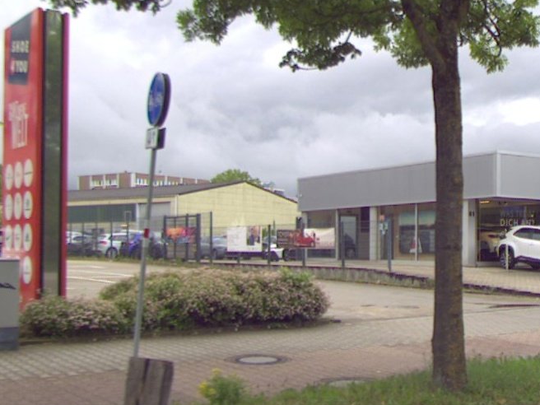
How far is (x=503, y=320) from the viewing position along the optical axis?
1403cm

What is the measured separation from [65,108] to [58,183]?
1026 mm

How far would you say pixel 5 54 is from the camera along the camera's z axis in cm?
1290

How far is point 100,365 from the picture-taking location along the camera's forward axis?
30.5 ft

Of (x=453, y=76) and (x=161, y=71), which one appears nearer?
(x=453, y=76)

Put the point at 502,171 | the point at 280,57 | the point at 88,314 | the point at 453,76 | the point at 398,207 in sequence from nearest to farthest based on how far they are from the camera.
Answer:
the point at 453,76, the point at 280,57, the point at 88,314, the point at 502,171, the point at 398,207

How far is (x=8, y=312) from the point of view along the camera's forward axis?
10.5 metres

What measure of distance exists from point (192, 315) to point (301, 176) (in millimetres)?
27728

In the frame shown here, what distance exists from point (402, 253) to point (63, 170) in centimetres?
2363

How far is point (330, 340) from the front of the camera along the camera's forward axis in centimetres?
1144

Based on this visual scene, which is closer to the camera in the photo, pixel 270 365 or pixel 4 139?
pixel 270 365

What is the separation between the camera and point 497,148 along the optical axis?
27758 millimetres

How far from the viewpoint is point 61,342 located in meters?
11.1

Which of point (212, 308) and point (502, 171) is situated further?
point (502, 171)

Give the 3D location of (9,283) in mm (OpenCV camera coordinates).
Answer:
(-3159, 971, 10487)

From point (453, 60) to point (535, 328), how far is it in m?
7.46

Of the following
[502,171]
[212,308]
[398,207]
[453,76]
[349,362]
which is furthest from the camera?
[398,207]

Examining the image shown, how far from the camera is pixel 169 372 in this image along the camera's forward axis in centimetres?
887

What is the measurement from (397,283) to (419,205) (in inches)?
356

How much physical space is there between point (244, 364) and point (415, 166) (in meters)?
23.5

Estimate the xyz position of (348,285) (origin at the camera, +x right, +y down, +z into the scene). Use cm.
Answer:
(231, 232, 2355)

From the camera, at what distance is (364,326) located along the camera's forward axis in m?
13.0

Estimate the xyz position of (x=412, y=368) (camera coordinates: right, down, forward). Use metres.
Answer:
(1.61, 1.80, 9.01)
